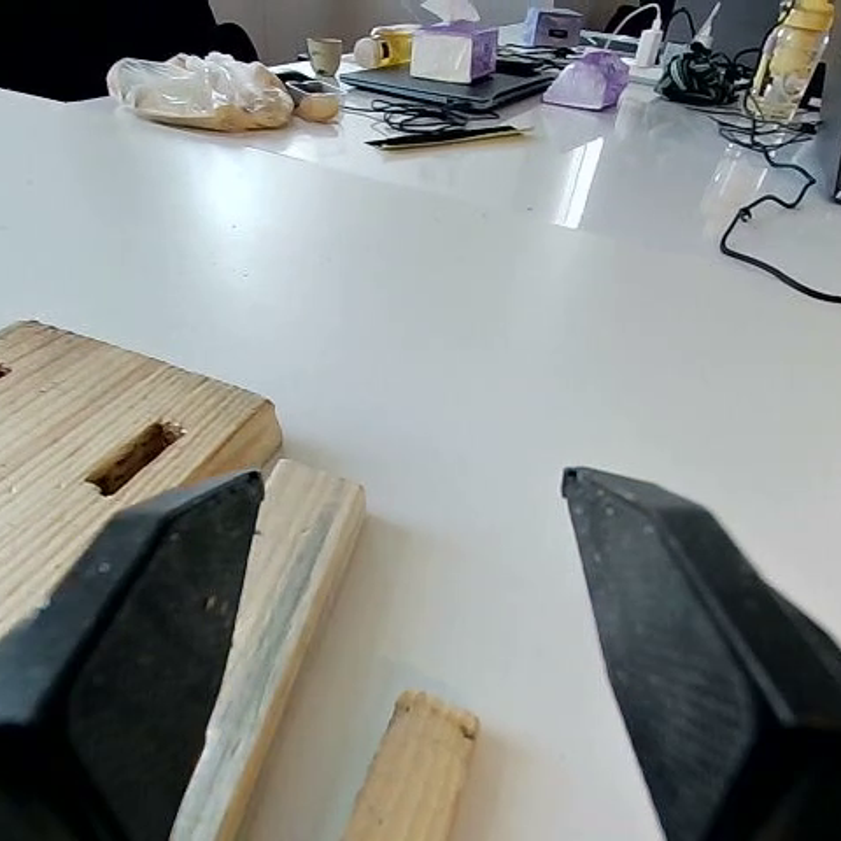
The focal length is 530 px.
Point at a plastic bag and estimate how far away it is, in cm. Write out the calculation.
Location: (216, 91)
Edges: (109, 91), (286, 91)
Size in the image = 286 - 109 = 177 px
True size ~ 19.1 cm
Distance = focal length * true size / size in the image = 530 * 19.1 / 177 = 57.2 cm
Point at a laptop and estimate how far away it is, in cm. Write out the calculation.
Location: (500, 88)
Edges: (345, 84), (538, 93)
Size in the image = sqrt((538 - 345)**2 + (93 - 84)**2) = 193 px
True size ~ 29.9 cm
Distance = focal length * true size / size in the image = 530 * 29.9 / 193 = 82.1 cm
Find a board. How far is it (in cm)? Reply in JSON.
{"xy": [51, 428], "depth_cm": 19.7}
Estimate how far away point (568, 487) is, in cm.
10.3
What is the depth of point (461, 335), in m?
0.32
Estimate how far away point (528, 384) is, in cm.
28.6
